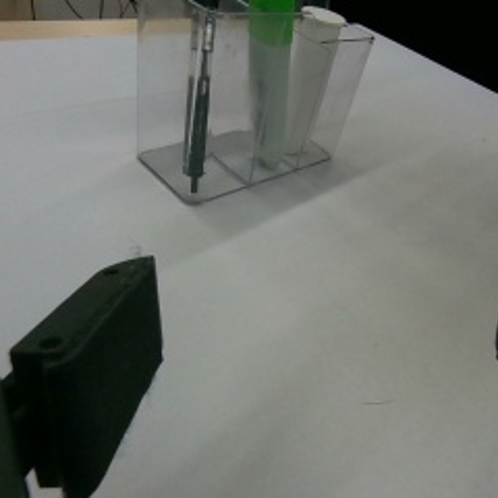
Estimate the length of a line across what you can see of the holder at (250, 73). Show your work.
Physical size ≈ 13.2 cm
Edges: (137, 101), (351, 101)
Size in the image = 351 - 137 = 214 px
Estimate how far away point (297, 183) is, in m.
0.292
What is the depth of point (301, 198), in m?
0.281
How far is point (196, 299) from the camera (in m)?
0.201
